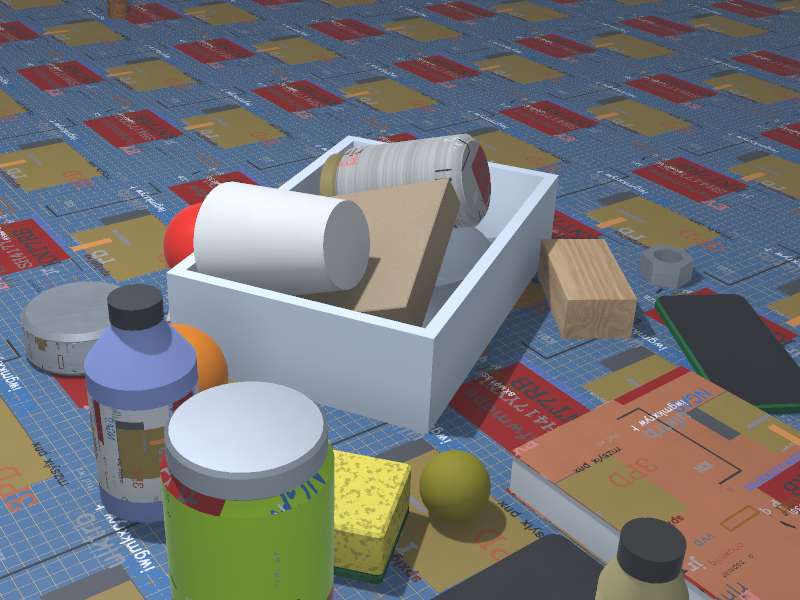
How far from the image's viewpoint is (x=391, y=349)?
2.328ft

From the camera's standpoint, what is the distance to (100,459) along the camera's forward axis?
2.076 ft

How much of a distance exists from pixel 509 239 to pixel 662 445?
21.5 centimetres

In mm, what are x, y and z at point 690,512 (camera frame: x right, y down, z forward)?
(167, 122, 623)

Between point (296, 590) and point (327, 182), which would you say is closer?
point (296, 590)

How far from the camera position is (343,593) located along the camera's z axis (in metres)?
0.599

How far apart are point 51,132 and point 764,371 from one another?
788 millimetres

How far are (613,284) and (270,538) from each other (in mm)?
461

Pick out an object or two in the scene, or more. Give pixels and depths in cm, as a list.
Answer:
- jar (249, 495): 45.2 cm
- can (65, 325): 76.7 cm

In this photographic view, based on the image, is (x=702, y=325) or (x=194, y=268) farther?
(x=702, y=325)

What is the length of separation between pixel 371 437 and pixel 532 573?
16.2 cm

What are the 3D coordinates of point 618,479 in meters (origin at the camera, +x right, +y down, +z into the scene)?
(0.130, 0.107, 0.646)

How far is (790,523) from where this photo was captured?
61.8cm

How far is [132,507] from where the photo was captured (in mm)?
638

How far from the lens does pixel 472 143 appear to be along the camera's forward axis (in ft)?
2.831

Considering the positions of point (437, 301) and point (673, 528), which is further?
point (437, 301)

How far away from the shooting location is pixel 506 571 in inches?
23.89

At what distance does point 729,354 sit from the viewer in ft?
2.681
